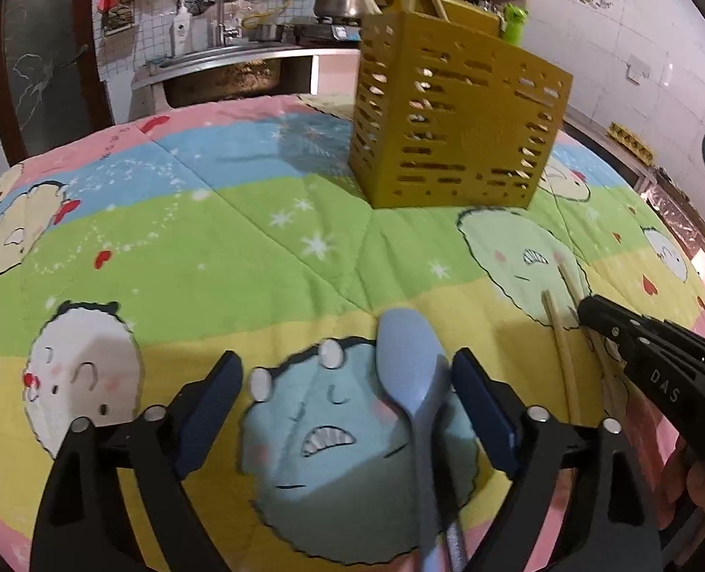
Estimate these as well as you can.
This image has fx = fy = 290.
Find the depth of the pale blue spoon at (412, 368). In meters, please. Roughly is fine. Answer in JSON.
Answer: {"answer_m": 0.12}
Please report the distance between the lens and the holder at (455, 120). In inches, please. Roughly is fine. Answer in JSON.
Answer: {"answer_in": 6}
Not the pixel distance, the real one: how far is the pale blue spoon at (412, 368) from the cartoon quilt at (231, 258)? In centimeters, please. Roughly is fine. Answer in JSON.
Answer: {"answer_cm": 11}
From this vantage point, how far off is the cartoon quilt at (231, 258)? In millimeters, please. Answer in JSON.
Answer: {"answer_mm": 151}
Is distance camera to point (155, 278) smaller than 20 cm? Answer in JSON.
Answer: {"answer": true}
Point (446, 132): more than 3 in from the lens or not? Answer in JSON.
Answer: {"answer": true}
